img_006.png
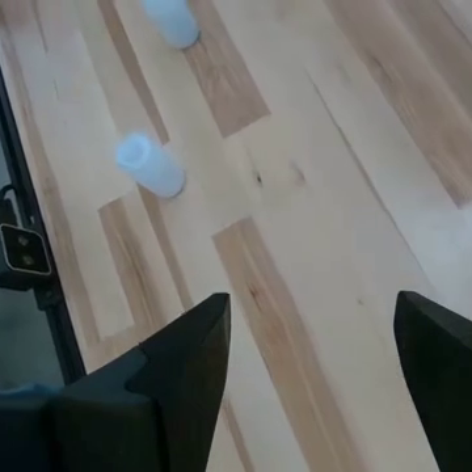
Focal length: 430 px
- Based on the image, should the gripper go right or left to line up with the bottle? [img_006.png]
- Left
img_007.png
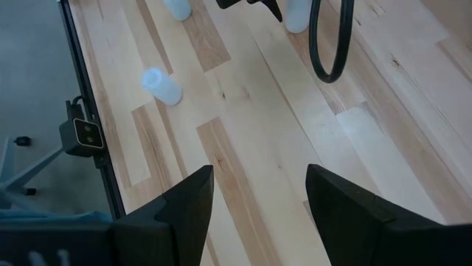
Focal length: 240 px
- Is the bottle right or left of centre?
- Left
